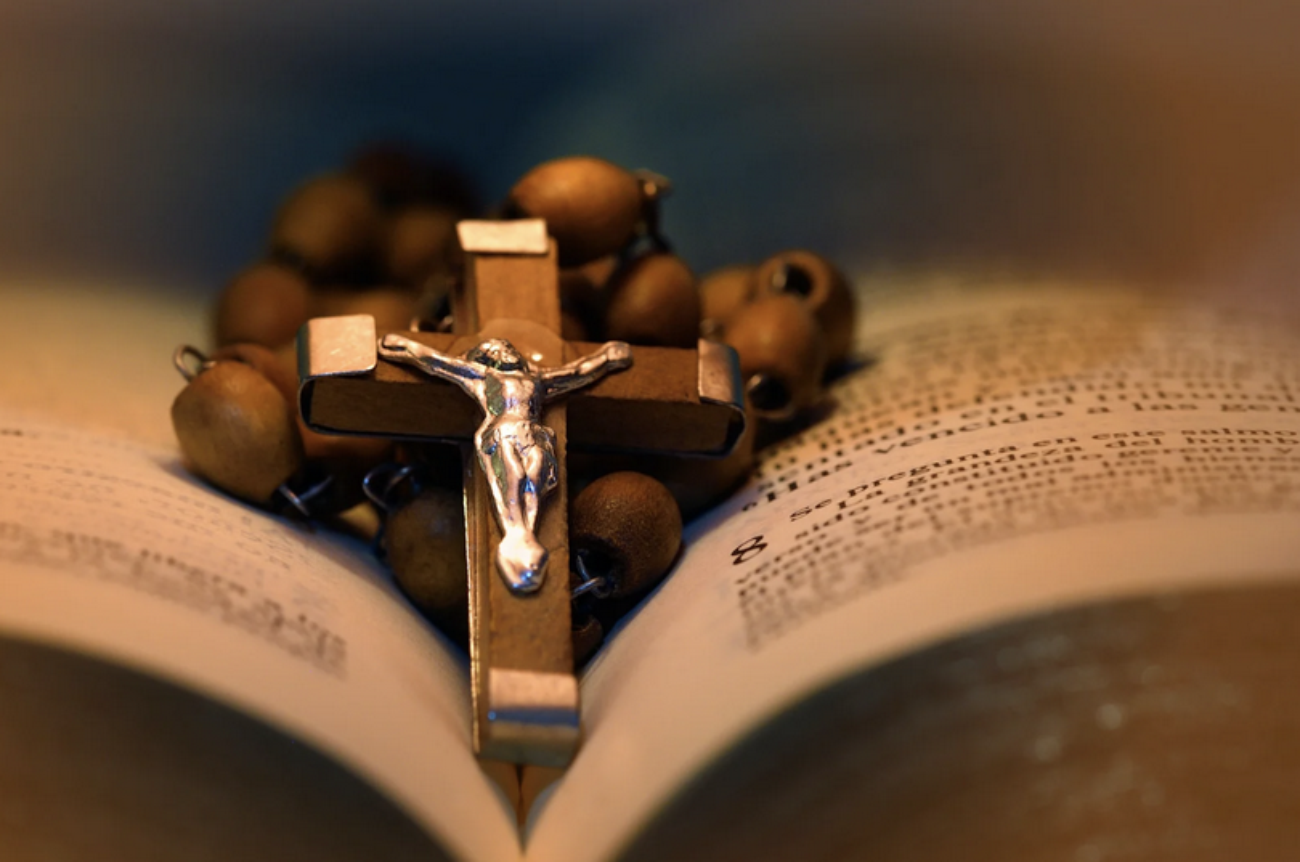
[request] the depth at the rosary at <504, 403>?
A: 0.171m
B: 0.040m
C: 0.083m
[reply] A
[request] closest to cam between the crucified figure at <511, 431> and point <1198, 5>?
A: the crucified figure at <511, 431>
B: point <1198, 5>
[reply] A
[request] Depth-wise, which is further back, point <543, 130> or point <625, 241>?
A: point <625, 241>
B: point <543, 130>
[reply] B
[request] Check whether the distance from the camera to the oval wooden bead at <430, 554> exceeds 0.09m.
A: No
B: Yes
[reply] B
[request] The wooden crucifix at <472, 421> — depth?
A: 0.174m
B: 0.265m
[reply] A
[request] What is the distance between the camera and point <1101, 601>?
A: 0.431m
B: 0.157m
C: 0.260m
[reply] B
